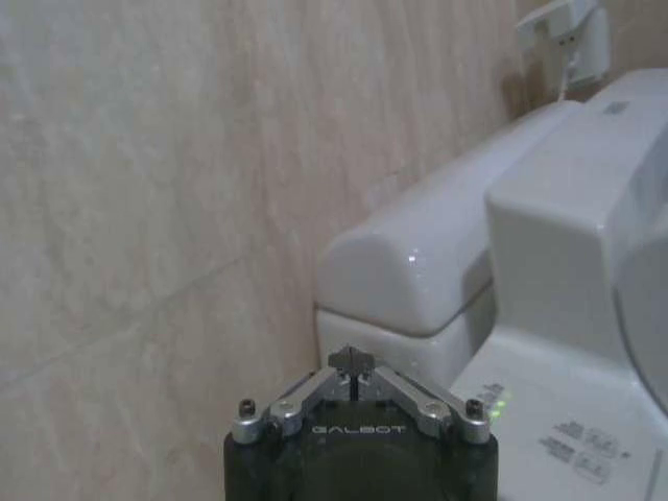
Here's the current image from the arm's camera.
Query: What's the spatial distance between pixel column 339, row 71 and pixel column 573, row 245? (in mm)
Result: 326
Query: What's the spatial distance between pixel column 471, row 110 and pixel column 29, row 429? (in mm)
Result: 689
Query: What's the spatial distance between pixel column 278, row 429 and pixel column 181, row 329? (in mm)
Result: 217
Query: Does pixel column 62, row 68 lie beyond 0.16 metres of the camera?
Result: yes
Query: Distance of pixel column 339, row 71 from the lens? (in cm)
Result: 43.5
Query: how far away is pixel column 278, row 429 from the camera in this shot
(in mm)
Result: 129
